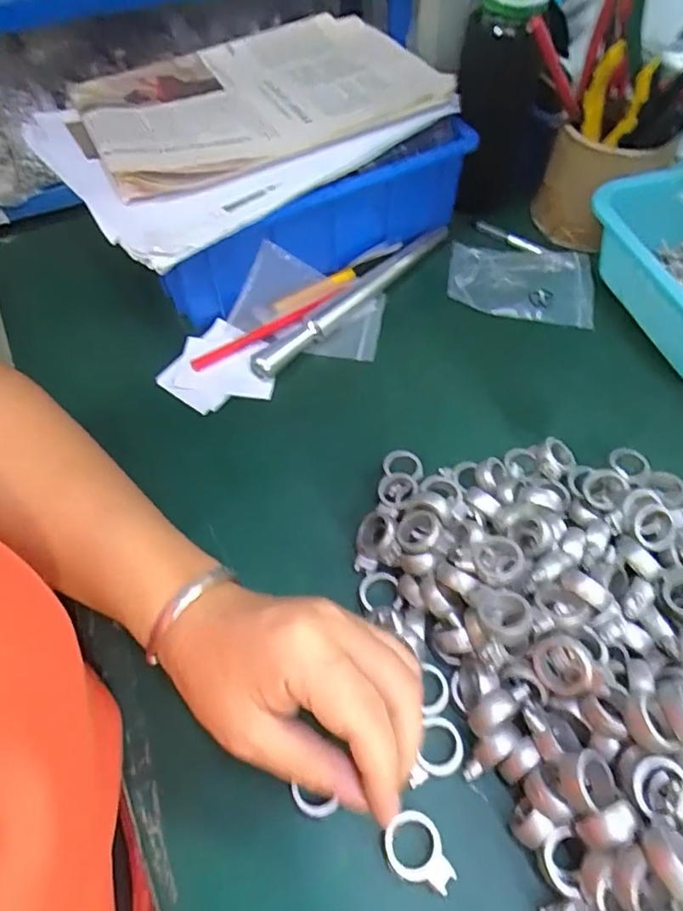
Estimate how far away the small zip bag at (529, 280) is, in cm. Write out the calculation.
Edges: (447, 279), (593, 292)
True size across the line of sight ≈ 12.6 cm
Size in pixels = √((593 − 447)² + (292 − 279)²) = 147 px
Focal length ≈ 550 px
Depth = focal length × true size ÷ size in pixels = 550 × 12.6 ÷ 147 = 47.1 cm
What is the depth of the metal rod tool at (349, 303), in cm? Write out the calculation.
Edges: (255, 373), (444, 227)
True size across the line of sight ≈ 20.0 cm
Size in pixels = √((444 − 255)² + (373 − 227)²) = 239 px
Depth = focal length × true size ÷ size in pixels = 550 × 20.0 ÷ 239 = 46.0 cm
